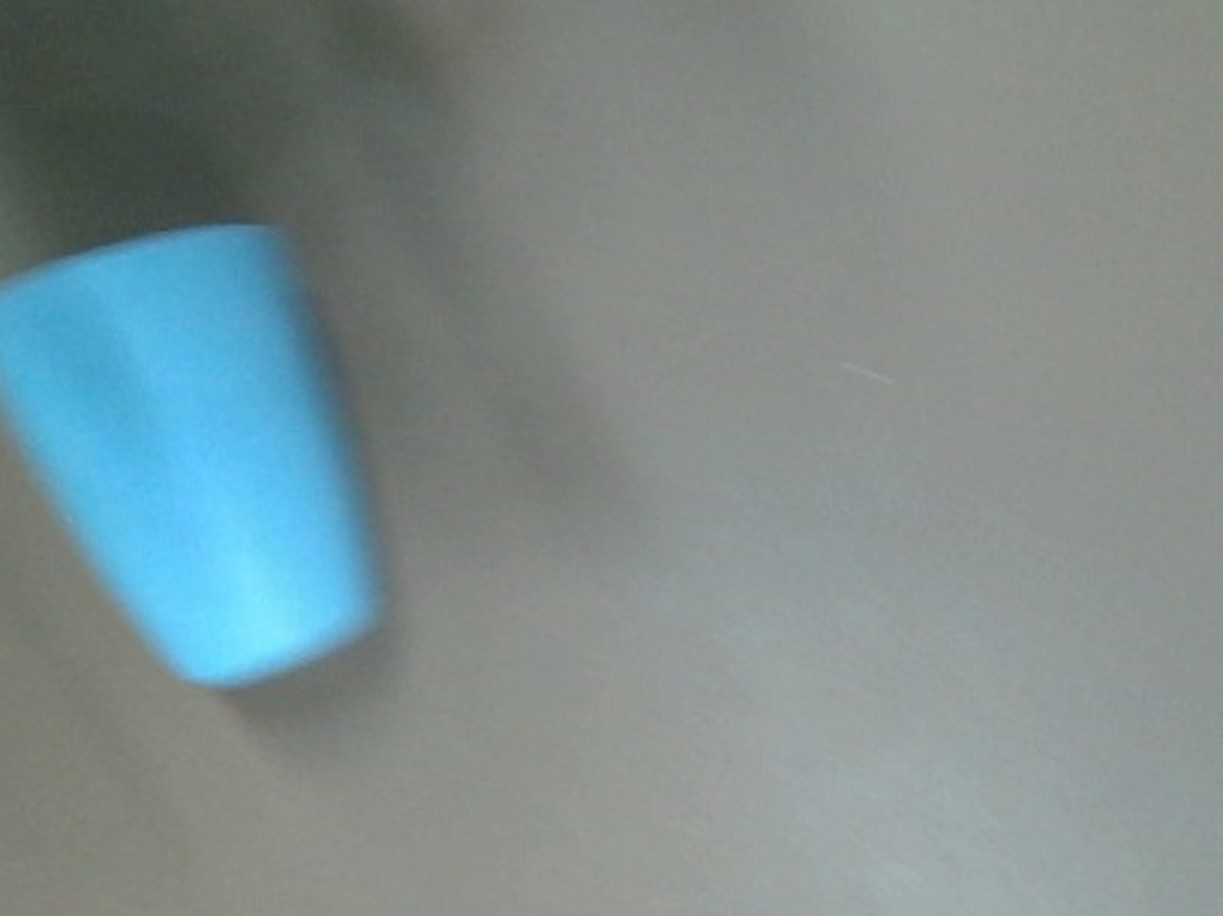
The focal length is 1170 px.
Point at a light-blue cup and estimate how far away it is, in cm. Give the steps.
Location: (154, 367)
Edge pixels: (103, 251), (288, 668)
Span in pixels = √((288 − 103)² + (668 − 251)²) = 456 px
True span ≈ 11.1 cm
Distance = focal length × true span ÷ span in pixels = 1170 × 11.1 ÷ 456 = 28.5 cm
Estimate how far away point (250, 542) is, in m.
0.29
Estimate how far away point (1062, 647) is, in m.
0.36
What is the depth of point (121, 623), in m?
0.34
